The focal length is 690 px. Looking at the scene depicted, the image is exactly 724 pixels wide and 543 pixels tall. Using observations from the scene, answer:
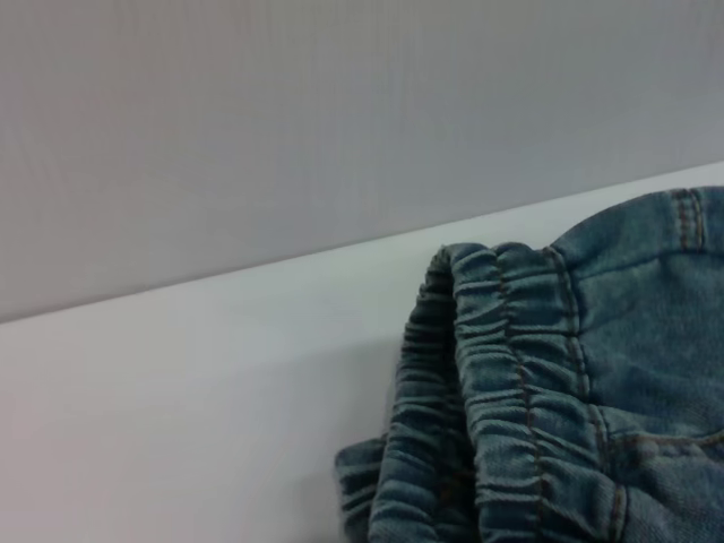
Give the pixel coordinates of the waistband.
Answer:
[509,386]

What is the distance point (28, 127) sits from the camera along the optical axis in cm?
26.1

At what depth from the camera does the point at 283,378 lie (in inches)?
11.42

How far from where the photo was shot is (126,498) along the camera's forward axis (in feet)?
0.831

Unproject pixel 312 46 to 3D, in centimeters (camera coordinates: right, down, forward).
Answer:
(-1.6, -8.9, 27.0)

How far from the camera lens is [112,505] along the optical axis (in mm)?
252

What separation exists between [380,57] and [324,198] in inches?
2.85

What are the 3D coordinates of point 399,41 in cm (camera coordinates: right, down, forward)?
(1.8, -9.4, 27.9)

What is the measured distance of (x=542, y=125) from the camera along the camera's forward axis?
332 millimetres

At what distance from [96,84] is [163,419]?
132mm

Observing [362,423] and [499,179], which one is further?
[499,179]

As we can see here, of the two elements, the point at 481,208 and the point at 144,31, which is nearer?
the point at 144,31

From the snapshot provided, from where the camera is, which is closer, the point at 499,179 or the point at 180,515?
the point at 180,515

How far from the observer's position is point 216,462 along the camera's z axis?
26.2 centimetres

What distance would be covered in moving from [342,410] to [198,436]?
5.7cm

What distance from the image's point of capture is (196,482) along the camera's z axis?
0.842 feet

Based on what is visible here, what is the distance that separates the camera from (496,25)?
0.288 meters

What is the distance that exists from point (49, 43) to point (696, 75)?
0.290 meters
